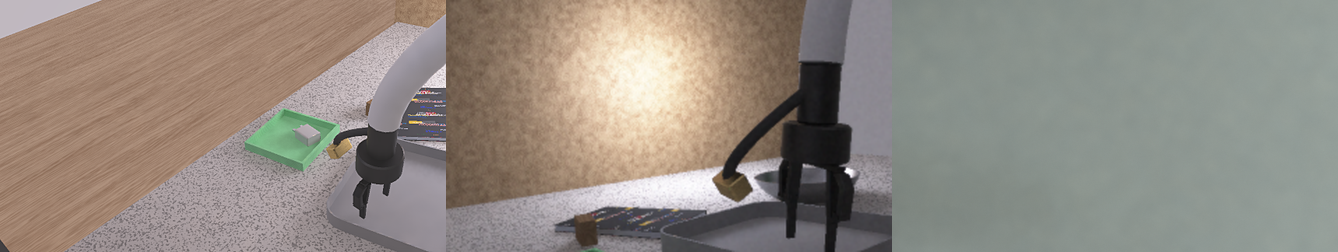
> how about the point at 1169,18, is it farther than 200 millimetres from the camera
No
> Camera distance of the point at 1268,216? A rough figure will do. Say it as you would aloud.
One hundred nineteen millimetres
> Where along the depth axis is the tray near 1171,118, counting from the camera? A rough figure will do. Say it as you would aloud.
One hundred five millimetres
